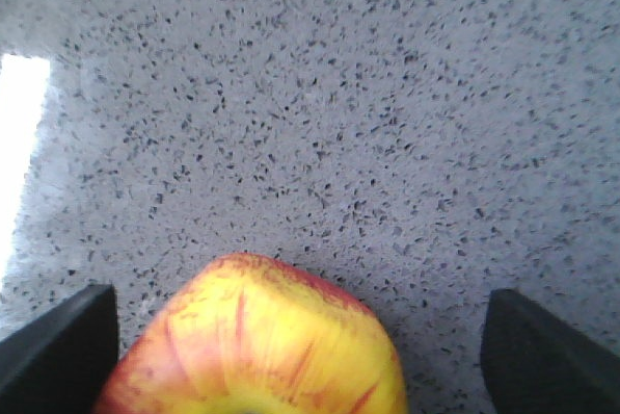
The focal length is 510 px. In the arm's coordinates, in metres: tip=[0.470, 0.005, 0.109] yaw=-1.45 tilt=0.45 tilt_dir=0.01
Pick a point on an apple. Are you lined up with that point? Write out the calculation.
Apple: pixel (263, 363)
Going straight down, the gripper lands at: (306, 323)
Error right in the image ≈ -0.010 m
Error up in the image ≈ -0.003 m
Image right, in the arm's axes = (cos(yaw), sin(yaw)) = (cos(-1.45), sin(-1.45)) = (0.121, -0.993)
Image up, in the arm's axes = (-sin(yaw), cos(yaw)) = (0.993, 0.121)
Move = error right × image right + error up × image up = -0.010 × (0.121, -0.993) + (-0.003) × (0.993, 0.121) = (-0.004, 0.010) m
New position = tip + move = (0.470, 0.005) + (-0.004, 0.010) = (0.466, 0.015) m
Distance to move = √((-0.004)² + 0.010²) = 0.011 m
Lined up (within 0.02 m)? 0.011 < 0.02, so yes
